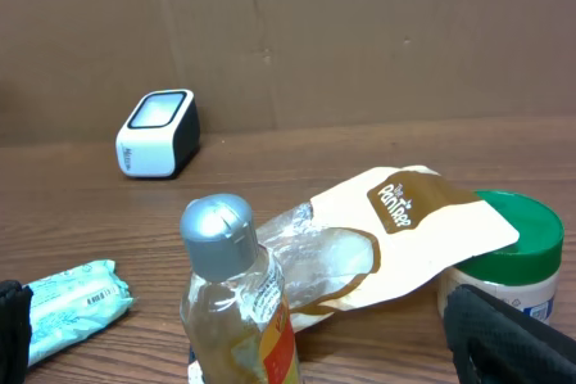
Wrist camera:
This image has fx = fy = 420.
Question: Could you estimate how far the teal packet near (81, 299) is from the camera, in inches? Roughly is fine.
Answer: About 14 inches.

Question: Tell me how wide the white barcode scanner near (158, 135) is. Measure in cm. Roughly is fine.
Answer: Maybe 12 centimetres.

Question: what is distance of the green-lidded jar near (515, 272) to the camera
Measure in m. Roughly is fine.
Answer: Roughly 0.23 metres from the viewpoint.

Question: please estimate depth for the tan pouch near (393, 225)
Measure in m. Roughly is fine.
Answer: Roughly 0.29 metres.

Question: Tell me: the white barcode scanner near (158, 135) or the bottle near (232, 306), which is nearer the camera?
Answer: The bottle is in front.

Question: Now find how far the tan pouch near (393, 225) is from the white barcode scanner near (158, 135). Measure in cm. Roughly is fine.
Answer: About 35 centimetres.

